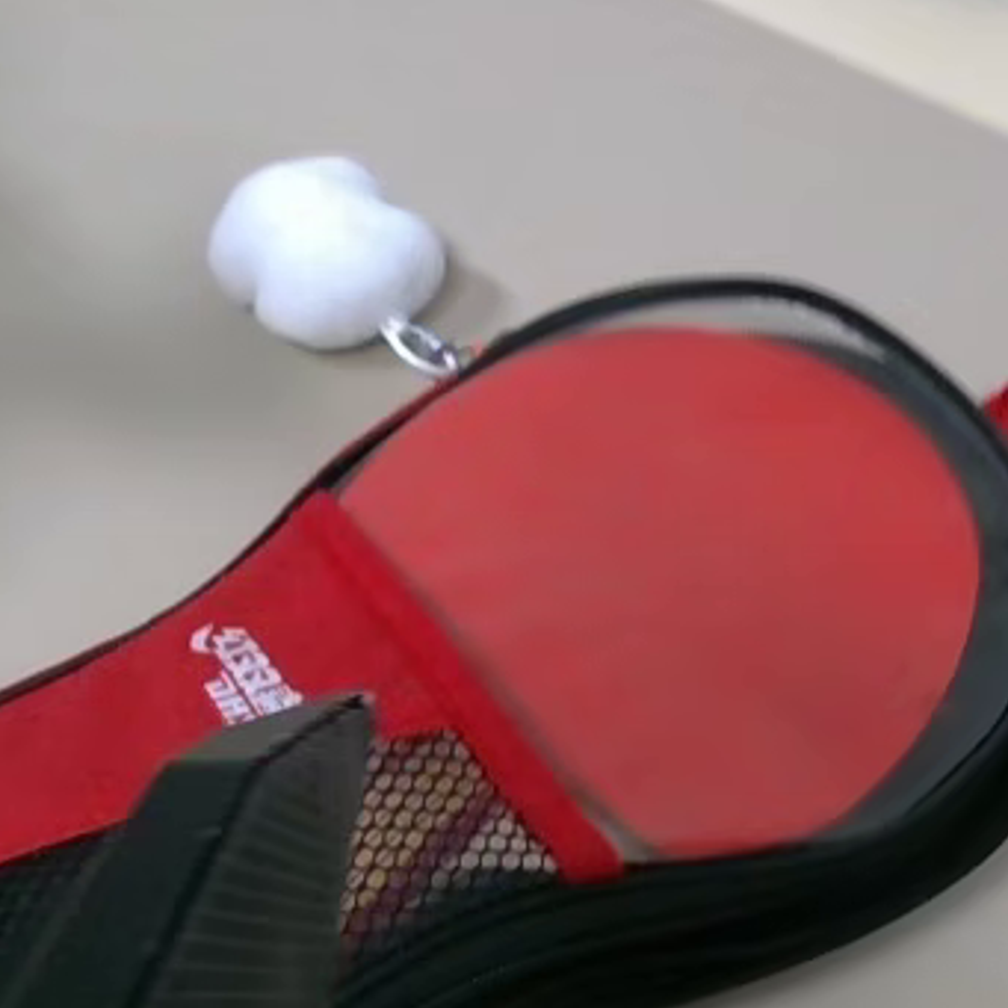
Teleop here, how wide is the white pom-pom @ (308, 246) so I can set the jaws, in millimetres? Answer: roughly 55 mm
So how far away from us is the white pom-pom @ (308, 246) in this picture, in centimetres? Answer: roughly 29.9 cm
